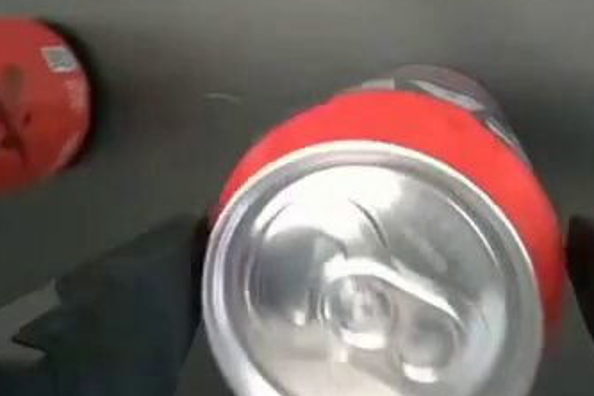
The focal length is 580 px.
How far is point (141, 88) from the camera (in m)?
0.233
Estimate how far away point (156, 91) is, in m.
0.231
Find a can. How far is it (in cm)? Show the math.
Location: (382, 270)
Edges: (207, 256), (562, 256)
Size in pixels = 562 - 207 = 355 px
Actual size: about 5.8 cm
Distance = focal length * actual size / size in pixels = 580 * 5.8 / 355 = 9.5 cm
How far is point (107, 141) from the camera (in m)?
0.240
